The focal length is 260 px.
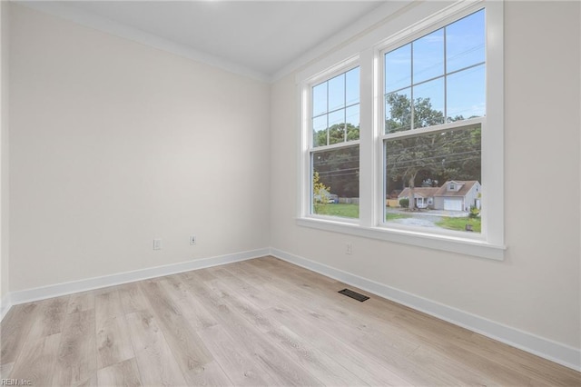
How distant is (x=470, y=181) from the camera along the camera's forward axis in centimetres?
209

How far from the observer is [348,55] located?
2930mm

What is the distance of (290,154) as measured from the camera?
383 cm

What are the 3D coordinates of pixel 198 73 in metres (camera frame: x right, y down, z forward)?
(-1.22, -1.59, 3.46)

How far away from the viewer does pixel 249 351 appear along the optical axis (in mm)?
1738

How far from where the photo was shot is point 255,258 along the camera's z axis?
157 inches

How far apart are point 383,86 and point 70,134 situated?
126 inches

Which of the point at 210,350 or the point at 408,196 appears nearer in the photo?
the point at 210,350

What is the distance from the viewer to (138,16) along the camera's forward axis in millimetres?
2738

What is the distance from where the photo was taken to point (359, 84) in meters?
2.92

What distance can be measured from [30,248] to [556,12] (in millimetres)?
4516

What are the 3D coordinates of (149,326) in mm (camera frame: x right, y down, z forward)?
(-1095, 1032, 2027)

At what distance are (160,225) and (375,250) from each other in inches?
99.1

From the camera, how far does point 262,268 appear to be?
350 cm

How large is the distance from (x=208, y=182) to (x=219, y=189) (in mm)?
186

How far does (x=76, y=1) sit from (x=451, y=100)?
141 inches

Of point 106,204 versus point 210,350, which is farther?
point 106,204

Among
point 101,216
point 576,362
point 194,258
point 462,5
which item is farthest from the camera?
point 194,258

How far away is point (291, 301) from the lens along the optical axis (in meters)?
2.51

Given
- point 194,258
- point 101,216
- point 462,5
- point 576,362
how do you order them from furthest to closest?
1. point 194,258
2. point 101,216
3. point 462,5
4. point 576,362

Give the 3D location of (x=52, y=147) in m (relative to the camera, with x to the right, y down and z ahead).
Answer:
(-2.32, -0.45, 2.55)

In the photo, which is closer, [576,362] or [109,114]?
[576,362]

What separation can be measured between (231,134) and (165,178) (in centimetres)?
111
